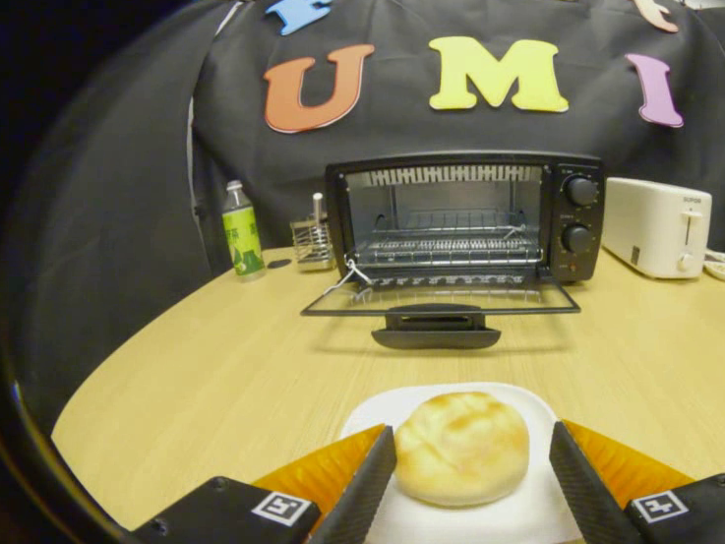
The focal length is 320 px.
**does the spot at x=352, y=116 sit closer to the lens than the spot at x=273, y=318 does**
Nope

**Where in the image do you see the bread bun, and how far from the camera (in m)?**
x=460, y=447, 0.120 metres

